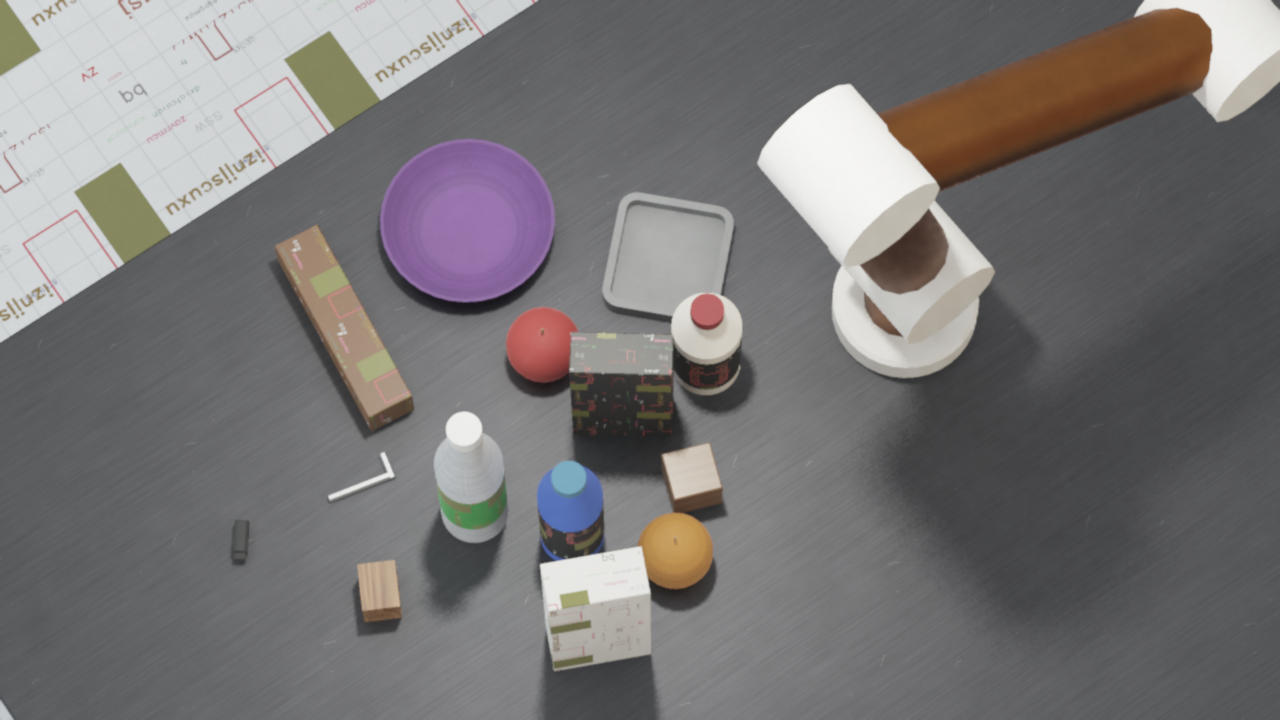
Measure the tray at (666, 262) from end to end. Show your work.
Real size ≈ 11.7 cm
Edges: (656, 318), (679, 199)
Apparent size = √((679 - 656)² + (318 - 199)²) = 121 px
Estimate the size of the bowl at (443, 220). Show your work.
Real size ≈ 15.9 cm
Edges: (380, 220), (554, 220)
Apparent size = 554 - 380 = 174 px
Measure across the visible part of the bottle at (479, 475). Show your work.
Real size ≈ 5.9 cm
Edges: (436, 481), (503, 473)
Apparent size = √((503 - 436)² + (481 - 473)²) = 67 px
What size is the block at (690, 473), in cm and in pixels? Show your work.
Real size ≈ 5.6 cm
Edges: (684, 448), (699, 508)
Apparent size = √((699 - 684)² + (508 - 448)²) = 62 px
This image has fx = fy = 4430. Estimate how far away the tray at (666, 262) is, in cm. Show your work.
Distance = focal length · real size / apparent size = 4430 · 11.7 / 121 = 428.4 cm
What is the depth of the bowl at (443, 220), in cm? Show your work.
Distance = focal length · real size / apparent size = 4430 · 15.9 / 174 = 404.8 cm
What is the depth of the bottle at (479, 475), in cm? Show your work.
Distance = focal length · real size / apparent size = 4430 · 5.9 / 67 = 390.1 cm
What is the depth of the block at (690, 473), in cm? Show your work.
Distance = focal length · real size / apparent size = 4430 · 5.6 / 62 = 400.1 cm
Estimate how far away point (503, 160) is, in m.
4.067
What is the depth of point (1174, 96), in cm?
369.7
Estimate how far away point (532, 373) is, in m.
3.976
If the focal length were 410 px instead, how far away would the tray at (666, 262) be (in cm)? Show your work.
Distance = focal length · real size / apparent size = 410 · 11.7 / 121 = 39.6 cm
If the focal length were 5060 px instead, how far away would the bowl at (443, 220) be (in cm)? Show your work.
Distance = focal length · real size / apparent size = 5060 · 15.9 / 174 = 462.4 cm
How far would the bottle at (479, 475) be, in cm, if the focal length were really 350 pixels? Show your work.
Distance = focal length · real size / apparent size = 350 · 5.9 / 67 = 30.8 cm
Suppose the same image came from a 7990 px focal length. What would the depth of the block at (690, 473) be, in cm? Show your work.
Distance = focal length · real size / apparent size = 7990 · 5.6 / 62 = 721.7 cm
